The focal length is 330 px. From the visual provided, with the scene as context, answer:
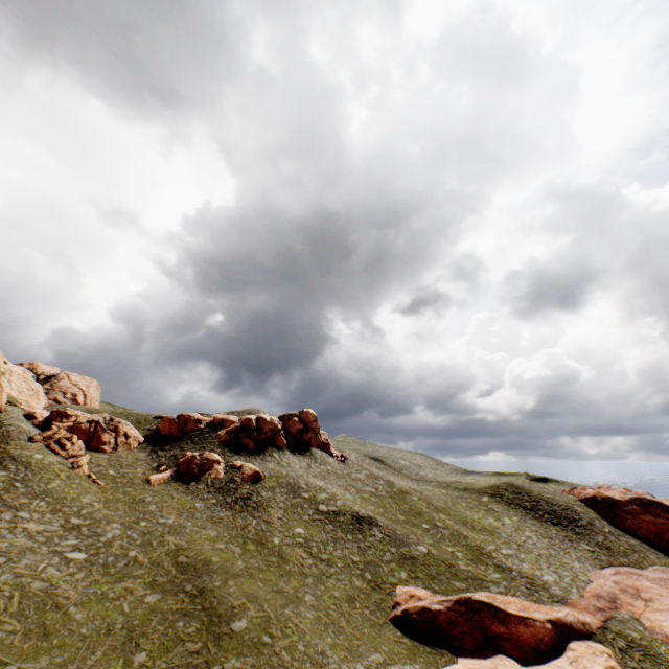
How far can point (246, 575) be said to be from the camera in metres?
29.4

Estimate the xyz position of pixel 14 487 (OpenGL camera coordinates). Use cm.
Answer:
(-3062, -1464, -3197)

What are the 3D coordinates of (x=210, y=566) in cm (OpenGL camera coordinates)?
(-1097, -2051, -2962)

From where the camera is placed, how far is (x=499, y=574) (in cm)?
3700

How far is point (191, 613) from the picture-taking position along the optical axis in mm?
24516

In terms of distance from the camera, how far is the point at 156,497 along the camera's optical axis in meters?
39.7

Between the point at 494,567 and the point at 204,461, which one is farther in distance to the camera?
the point at 204,461

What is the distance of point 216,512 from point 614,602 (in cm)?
4329

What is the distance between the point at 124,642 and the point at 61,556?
10.5 metres

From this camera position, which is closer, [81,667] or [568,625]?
[81,667]

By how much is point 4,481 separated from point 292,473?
32.1 meters

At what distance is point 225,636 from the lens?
75.4 feet

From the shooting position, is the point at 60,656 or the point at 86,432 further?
the point at 86,432

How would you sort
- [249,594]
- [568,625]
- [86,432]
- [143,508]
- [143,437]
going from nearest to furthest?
[249,594]
[568,625]
[143,508]
[86,432]
[143,437]

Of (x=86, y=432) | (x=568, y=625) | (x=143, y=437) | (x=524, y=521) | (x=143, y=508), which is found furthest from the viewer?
(x=143, y=437)

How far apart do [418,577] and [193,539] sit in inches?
909

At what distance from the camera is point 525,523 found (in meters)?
51.6

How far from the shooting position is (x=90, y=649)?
809 inches

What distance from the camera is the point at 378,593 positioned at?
31.5 meters

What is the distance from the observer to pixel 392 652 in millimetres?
25094

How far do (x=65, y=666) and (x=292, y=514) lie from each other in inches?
948

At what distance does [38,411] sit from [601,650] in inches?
2765

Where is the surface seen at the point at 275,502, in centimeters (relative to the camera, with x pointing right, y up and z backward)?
(-746, -2119, -4225)
